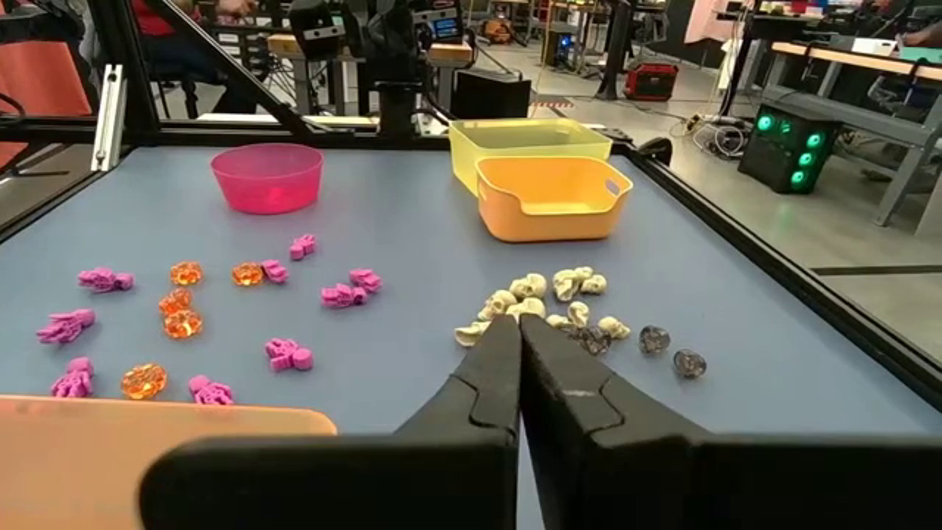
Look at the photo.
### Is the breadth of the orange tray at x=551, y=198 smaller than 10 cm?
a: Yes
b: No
b: No

